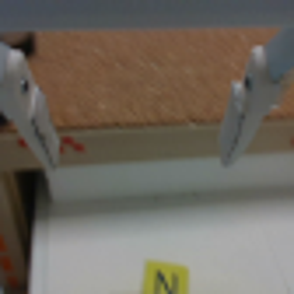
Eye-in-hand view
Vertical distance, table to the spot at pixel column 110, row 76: 9.8 cm
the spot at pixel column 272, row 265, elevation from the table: 0.0 cm
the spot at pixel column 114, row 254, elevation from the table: 0.0 cm
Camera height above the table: 30.8 cm
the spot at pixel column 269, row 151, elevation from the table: 7.9 cm
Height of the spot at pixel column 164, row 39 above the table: 9.4 cm
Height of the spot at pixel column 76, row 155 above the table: 8.6 cm
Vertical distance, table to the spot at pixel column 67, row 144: 9.7 cm
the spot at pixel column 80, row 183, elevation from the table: 2.9 cm
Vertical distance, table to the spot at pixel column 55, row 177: 3.8 cm
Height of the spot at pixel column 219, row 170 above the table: 3.5 cm
